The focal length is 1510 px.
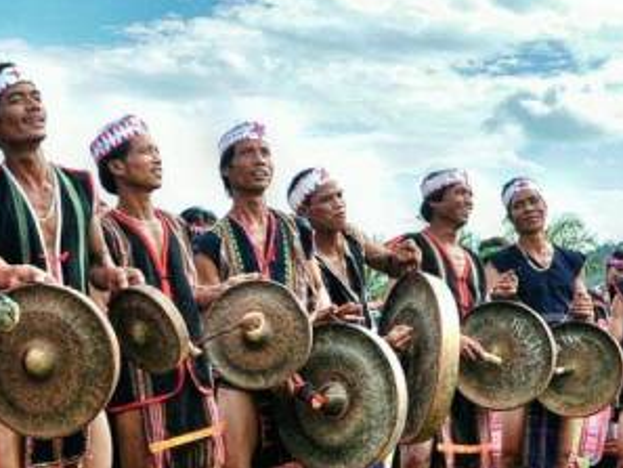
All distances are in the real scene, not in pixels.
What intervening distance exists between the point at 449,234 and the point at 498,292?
61 cm

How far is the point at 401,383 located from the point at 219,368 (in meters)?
0.95

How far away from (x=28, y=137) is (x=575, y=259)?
518 cm

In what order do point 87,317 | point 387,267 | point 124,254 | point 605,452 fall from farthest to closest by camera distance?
point 605,452
point 387,267
point 124,254
point 87,317

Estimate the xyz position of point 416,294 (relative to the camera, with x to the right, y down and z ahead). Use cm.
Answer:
(58, 34, 869)

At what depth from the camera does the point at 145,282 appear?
303 inches

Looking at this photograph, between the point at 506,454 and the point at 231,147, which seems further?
the point at 506,454

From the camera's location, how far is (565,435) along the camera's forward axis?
10607 mm

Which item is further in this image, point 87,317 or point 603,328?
point 603,328

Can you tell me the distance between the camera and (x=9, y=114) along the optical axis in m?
6.91

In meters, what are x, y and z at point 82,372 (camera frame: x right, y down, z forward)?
(-0.90, 0.55, 5.90)

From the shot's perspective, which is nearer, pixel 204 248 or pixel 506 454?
pixel 204 248

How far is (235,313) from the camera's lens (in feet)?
26.2

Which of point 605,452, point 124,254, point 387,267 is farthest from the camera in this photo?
point 605,452

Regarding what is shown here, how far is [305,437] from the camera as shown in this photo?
8.25 m

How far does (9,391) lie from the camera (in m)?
5.92

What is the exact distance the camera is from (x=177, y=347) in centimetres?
701

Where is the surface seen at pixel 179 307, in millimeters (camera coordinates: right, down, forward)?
(-682, 380, 7806)

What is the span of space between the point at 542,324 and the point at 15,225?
13.4ft

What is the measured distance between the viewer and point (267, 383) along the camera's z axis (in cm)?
792

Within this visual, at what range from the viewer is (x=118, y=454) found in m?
7.75

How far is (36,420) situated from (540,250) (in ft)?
18.5

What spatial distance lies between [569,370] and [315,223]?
8.00ft
